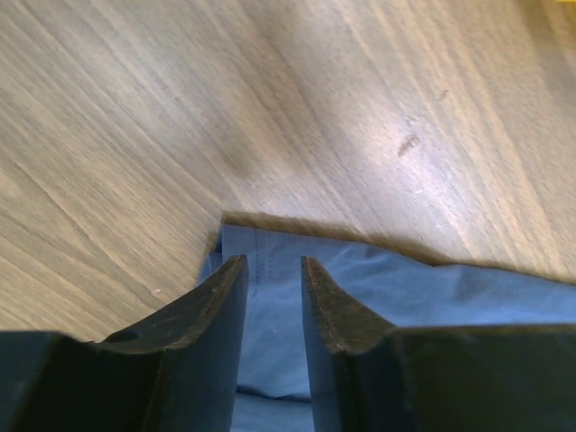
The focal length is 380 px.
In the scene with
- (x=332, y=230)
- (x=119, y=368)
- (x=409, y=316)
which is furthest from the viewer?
(x=409, y=316)

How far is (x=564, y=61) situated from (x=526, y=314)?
0.480 ft

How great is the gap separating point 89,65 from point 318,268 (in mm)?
124

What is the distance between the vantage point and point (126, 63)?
6.15 inches

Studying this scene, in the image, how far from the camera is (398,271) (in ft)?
0.684

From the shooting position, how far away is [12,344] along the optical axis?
3.3 centimetres

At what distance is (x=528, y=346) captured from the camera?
0.032m

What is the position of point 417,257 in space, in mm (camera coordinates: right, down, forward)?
(70, 23, 208)

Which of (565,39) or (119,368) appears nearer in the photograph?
(119,368)

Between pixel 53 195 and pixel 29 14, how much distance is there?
7.8 cm

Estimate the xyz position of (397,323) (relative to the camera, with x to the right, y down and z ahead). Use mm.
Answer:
(66, 65, 230)

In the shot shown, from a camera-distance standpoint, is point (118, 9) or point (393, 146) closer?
point (118, 9)

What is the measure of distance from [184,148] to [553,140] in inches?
6.81

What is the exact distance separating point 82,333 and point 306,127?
0.178 m

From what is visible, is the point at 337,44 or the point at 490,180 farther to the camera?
the point at 490,180

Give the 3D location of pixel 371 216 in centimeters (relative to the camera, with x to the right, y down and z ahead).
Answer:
(4.2, 0.0, 19.5)

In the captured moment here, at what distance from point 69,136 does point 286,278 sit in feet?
0.405

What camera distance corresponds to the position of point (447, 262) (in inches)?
8.31

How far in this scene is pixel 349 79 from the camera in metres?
0.163

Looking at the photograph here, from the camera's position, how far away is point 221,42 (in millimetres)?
154

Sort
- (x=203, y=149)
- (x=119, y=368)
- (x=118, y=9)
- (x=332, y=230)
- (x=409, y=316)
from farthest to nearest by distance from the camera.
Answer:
(x=409, y=316) > (x=332, y=230) > (x=203, y=149) > (x=118, y=9) > (x=119, y=368)

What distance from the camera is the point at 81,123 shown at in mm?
167

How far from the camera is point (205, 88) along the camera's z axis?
6.39 inches
